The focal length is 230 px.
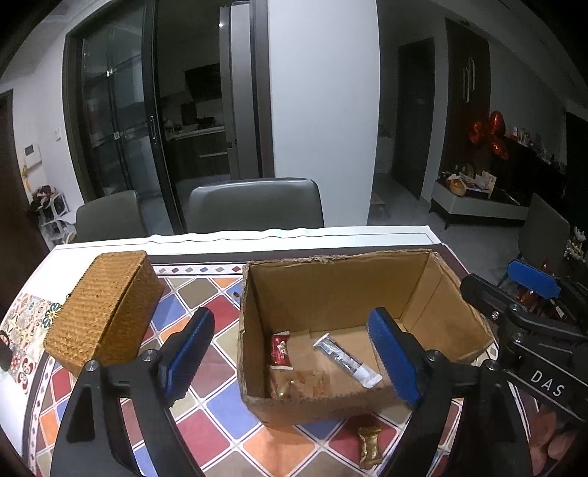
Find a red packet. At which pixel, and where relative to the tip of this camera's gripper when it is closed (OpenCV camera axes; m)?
[281,349], offset (-0.013, 0.099, 0.151)

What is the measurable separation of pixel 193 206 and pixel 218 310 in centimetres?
34.0

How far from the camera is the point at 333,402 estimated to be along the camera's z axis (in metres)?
0.134

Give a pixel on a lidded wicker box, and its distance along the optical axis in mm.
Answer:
(106, 308), 249 mm

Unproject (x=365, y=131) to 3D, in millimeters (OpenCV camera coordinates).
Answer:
(415, -660, 1093)

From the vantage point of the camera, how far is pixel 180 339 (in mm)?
86

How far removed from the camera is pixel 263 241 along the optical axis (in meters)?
0.538

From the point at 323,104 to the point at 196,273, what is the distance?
3.447ft

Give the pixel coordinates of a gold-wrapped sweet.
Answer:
[369,445]

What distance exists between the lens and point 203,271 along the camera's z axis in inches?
18.07

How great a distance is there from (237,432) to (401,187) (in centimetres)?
320.7

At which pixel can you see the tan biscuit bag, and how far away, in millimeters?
(300, 380), 257 millimeters

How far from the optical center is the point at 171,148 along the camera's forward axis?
2775 millimetres

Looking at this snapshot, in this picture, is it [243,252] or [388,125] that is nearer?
[243,252]

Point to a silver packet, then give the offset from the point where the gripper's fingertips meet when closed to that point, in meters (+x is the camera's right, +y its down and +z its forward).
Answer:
[345,360], offset (0.072, 0.115, 0.141)

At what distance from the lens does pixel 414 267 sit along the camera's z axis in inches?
10.20

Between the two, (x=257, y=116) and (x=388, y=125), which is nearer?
(x=257, y=116)

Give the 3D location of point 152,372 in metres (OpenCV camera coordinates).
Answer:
(-0.053, 0.047, 0.064)

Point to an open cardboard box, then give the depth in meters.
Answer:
[331,279], 0.257 meters

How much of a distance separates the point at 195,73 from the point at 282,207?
3253 mm

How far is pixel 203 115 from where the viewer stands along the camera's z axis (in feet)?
9.203

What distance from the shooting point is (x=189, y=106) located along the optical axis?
8.816ft

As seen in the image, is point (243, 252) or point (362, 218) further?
point (362, 218)
